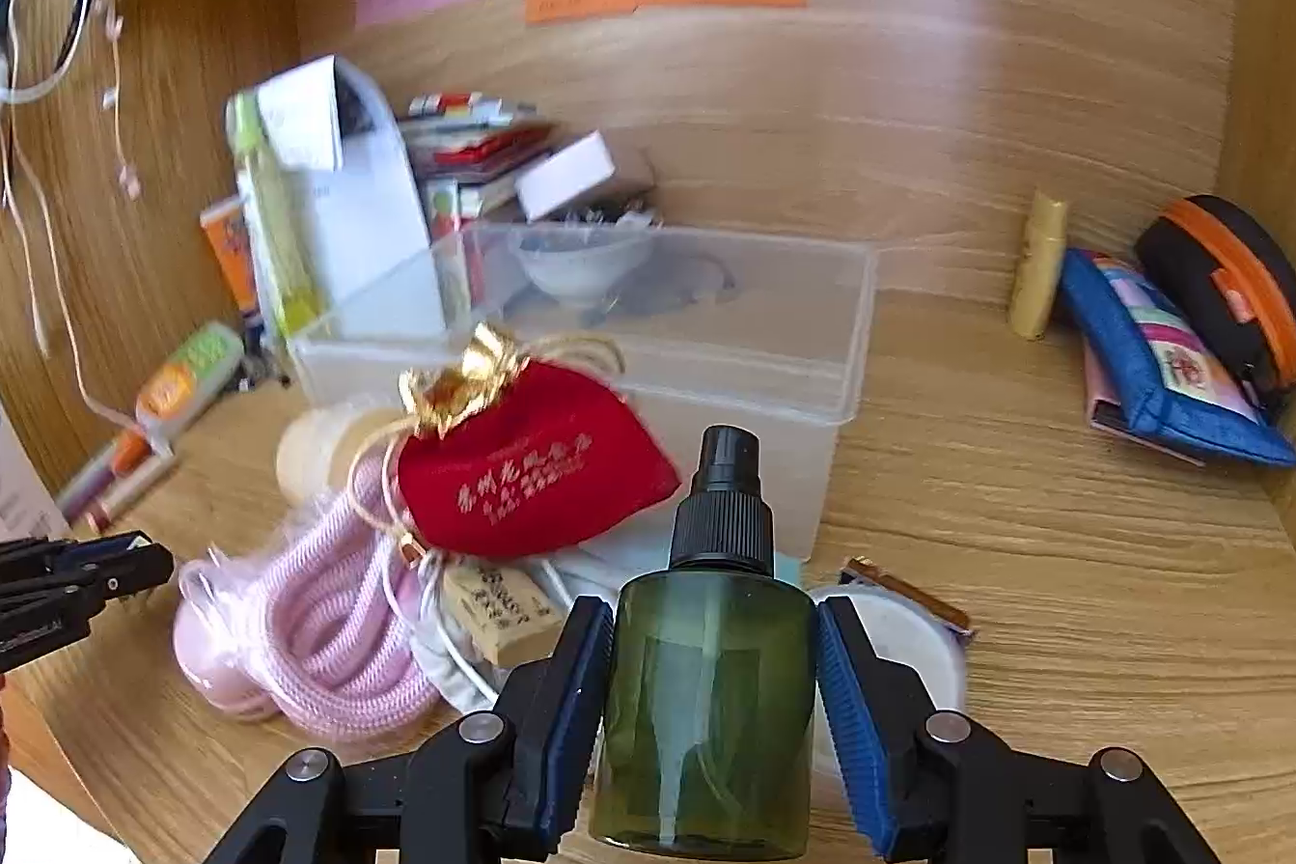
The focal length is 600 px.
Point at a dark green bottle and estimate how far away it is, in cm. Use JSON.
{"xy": [704, 756], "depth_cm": 8.7}
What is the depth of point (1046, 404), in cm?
30.7
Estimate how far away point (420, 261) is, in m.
0.306
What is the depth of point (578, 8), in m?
0.334
